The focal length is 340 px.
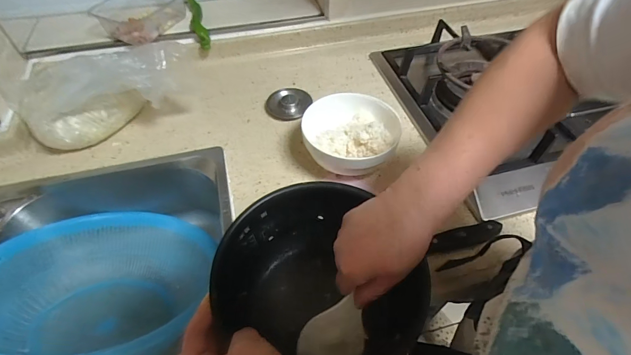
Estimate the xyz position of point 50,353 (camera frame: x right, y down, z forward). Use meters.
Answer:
(-0.342, 0.227, 0.433)

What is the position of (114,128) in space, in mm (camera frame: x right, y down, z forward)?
(-339, -83, 566)

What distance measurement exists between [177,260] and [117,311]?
11.1 cm

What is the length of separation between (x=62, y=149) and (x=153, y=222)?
0.587ft

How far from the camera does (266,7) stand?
76.0 cm

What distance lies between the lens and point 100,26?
2.068 feet

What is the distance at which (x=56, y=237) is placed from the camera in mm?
518

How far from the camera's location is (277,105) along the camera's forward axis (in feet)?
2.042

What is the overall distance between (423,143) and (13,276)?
643 mm

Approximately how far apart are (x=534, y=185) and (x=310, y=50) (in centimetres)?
50.5

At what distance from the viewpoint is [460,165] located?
28.3 centimetres

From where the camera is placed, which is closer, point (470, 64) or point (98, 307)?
point (98, 307)

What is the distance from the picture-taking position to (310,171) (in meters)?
0.541

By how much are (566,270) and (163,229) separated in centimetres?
58.1

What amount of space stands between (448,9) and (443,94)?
281 millimetres

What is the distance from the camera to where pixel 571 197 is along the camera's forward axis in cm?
21.1

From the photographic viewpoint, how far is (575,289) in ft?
0.554

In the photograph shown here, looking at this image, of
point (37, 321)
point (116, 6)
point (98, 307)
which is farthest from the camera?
point (116, 6)

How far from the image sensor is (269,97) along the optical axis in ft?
2.082

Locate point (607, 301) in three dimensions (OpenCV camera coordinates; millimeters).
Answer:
(135, 57, 155)

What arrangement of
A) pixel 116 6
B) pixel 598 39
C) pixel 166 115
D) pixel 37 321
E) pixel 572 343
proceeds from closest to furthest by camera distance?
pixel 572 343 < pixel 598 39 < pixel 37 321 < pixel 166 115 < pixel 116 6

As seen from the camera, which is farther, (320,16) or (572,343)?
(320,16)

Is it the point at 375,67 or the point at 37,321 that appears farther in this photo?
the point at 375,67
